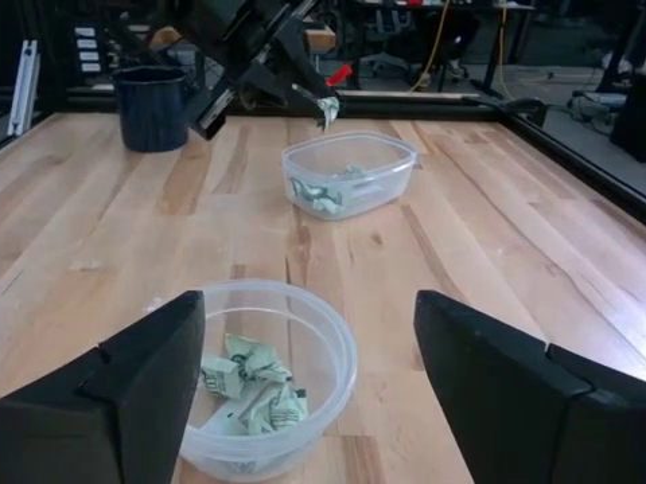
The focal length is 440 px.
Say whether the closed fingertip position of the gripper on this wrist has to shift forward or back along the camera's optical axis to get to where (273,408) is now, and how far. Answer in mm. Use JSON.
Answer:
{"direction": "forward", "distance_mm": 114}

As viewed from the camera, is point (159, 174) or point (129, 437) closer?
point (129, 437)

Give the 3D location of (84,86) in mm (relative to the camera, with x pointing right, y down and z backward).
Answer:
(-397, -259, -689)

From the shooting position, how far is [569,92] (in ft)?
13.003

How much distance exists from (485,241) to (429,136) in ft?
0.963

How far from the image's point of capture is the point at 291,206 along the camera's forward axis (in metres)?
0.447

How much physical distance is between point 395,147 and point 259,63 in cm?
19.9

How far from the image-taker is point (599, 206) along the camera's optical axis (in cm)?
49.8

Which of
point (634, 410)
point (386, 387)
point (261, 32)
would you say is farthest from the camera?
point (261, 32)

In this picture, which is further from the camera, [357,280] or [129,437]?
[357,280]

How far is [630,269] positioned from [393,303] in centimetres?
21.7

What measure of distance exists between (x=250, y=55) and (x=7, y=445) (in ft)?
1.207

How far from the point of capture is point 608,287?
37.1cm

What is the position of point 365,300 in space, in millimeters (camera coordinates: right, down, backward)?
(30, 43, -330)

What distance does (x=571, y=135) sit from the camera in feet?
11.024

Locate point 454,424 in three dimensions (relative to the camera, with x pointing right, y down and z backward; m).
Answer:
(0.027, 0.038, -0.094)

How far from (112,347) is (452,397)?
0.223ft

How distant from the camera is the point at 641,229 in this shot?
459 mm

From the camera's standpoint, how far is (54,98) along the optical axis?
642 mm

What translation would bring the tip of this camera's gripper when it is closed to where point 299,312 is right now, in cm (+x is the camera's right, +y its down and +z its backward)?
(-1.3, 2.2, -13.7)

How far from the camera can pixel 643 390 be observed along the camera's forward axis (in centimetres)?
6.7

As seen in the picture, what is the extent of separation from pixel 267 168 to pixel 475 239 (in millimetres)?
247

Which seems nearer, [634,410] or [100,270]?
[634,410]

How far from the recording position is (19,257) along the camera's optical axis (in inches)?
13.18

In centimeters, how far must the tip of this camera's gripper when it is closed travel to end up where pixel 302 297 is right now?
13.3

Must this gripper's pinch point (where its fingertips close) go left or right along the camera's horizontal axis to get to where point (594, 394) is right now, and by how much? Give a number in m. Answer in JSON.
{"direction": "right", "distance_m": 0.038}

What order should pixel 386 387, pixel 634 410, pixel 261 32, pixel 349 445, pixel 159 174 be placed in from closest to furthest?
pixel 634 410, pixel 349 445, pixel 386 387, pixel 261 32, pixel 159 174
